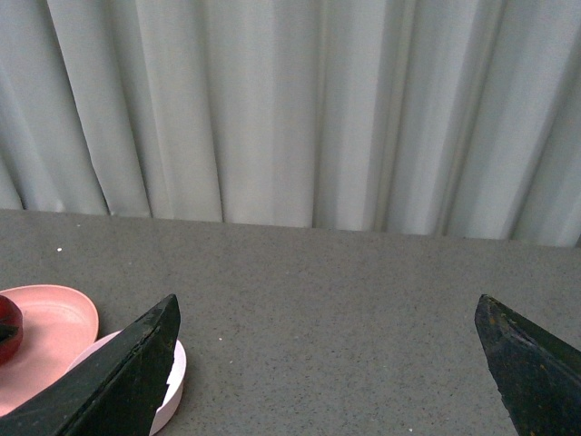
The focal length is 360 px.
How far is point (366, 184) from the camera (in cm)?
64.1
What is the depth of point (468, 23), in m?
0.500
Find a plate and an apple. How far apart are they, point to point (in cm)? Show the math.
Plate: at (59, 315), depth ≈ 48.4 cm
Apple: at (11, 315), depth ≈ 40.9 cm
Gap in the image plane ≈ 2.1 cm
Depth gap = 48.4 - 40.9 = 7.5 cm
Distance = √(gap in the image plane² + depth gap²) = √(2.1² + 7.5²) = 7.8 cm
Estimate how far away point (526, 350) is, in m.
0.080
